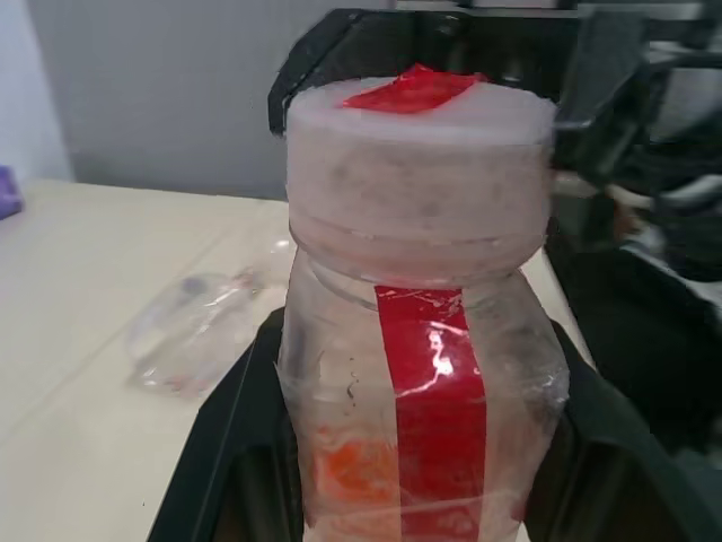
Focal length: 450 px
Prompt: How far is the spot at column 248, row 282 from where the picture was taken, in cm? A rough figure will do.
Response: 41 cm

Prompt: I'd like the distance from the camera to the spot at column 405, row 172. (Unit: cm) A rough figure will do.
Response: 5 cm

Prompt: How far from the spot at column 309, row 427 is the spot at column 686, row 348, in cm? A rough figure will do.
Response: 94 cm

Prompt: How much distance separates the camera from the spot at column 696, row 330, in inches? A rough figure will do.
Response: 31 in

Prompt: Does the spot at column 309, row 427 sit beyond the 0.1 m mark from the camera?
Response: no

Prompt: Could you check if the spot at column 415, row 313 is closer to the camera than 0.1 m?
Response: yes

